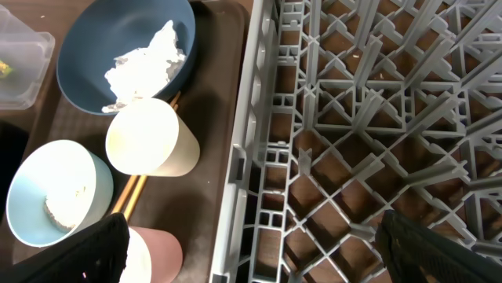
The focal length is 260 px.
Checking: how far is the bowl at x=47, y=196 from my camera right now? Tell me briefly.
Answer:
I'd say 32.4 cm.
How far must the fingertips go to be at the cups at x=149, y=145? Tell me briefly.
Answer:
Approximately 17.5 cm.
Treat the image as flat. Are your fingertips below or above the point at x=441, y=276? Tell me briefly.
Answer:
In the image, the fingertips are above the point at x=441, y=276.
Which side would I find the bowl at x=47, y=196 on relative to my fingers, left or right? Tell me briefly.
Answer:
It's left for the bowl at x=47, y=196.
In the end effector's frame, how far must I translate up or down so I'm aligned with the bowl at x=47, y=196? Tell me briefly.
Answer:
Move the gripper 12.9 cm down.
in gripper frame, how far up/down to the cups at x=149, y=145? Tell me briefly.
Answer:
Move the gripper 3.3 cm down.
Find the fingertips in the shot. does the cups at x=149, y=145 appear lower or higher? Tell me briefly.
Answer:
In the shot, the cups at x=149, y=145 appears higher than the fingertips.
